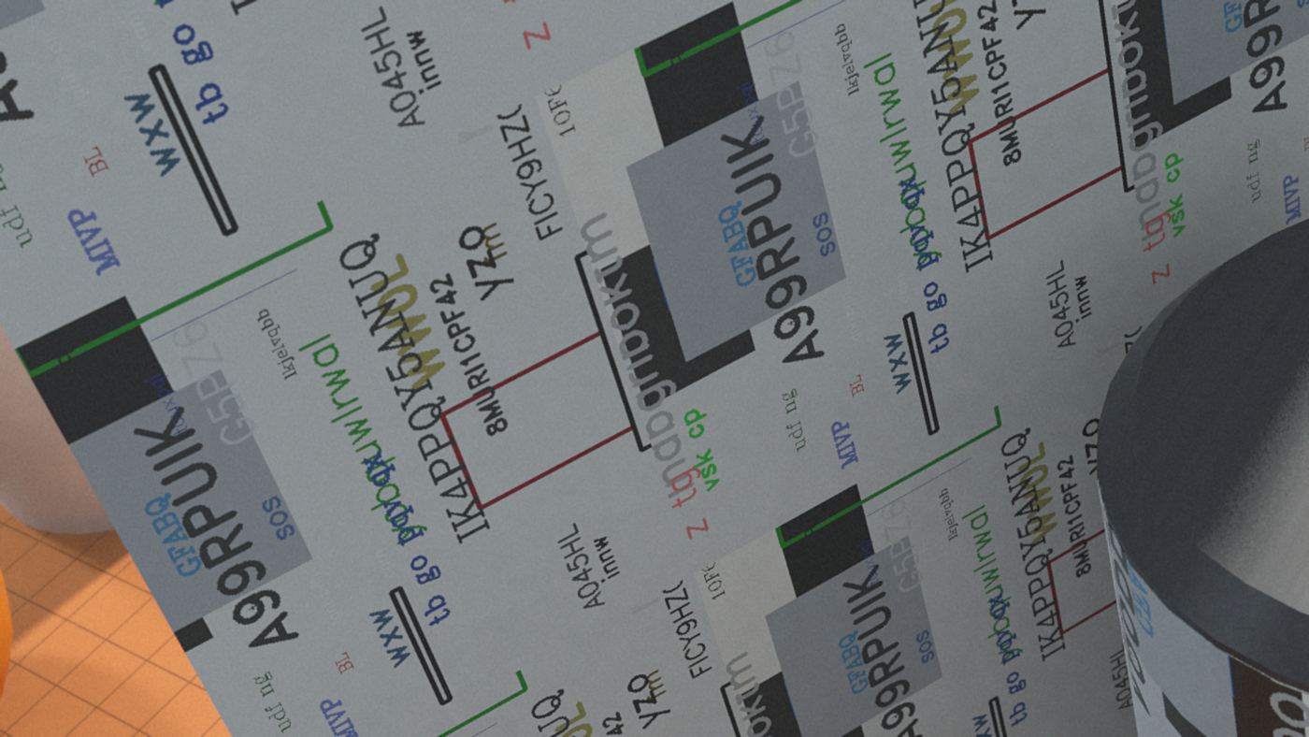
does the camera sit more than 30 centimeters from the spot at pixel <1164, 528>
Answer: No.
does the camera sit more than 60 centimeters from the spot at pixel <1091, 522>
Answer: No.
does the camera sit more than 10 centimeters from the spot at pixel <348, 618>
Answer: Yes.
